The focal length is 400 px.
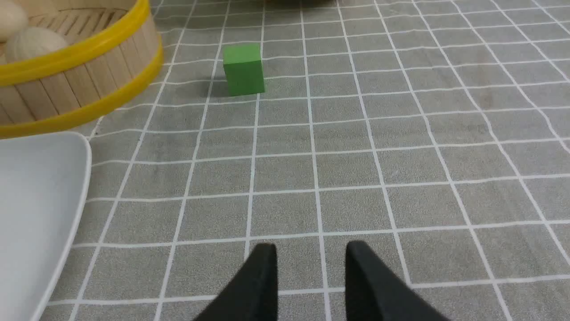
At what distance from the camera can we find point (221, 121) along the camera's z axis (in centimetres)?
36.6

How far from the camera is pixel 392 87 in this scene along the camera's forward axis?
0.39m

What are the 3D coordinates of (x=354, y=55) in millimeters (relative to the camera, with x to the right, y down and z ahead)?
(66, -122, 437)

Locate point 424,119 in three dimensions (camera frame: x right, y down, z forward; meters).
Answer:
(0.113, -0.042, 0.349)

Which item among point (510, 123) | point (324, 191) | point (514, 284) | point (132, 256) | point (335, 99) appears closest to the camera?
point (514, 284)

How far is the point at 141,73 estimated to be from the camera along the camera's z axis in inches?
15.95

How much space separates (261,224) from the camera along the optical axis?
0.28 m

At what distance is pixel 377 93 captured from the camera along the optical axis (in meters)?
0.38

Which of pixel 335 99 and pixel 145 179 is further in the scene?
pixel 335 99

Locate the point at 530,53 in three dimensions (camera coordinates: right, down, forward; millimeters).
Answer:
(240, -116, 411)

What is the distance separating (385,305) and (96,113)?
0.37 meters

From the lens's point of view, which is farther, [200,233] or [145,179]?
[145,179]

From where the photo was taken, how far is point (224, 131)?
355mm

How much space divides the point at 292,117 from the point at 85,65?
185 mm

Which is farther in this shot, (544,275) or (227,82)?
(227,82)

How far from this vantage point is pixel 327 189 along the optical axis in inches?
11.69

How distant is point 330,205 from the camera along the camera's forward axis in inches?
11.22

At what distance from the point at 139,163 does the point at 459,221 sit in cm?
24.6

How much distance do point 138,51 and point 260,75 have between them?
0.403 feet

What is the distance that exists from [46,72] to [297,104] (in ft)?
0.70

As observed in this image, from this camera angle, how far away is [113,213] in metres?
0.29

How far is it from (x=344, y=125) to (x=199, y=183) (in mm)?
133

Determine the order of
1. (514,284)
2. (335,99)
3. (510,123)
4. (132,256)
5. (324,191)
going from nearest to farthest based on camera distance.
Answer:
(514,284) → (132,256) → (324,191) → (510,123) → (335,99)
